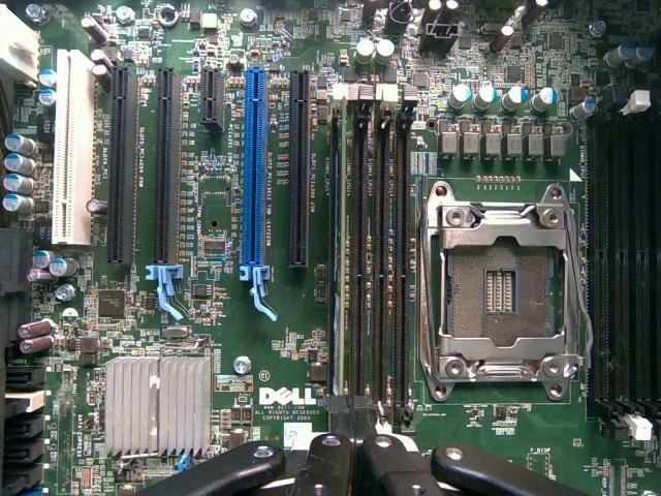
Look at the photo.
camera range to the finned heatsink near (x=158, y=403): 183 millimeters.
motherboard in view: Yep.
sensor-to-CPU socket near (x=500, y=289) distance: 194 millimeters.
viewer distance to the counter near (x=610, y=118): Not in the image.
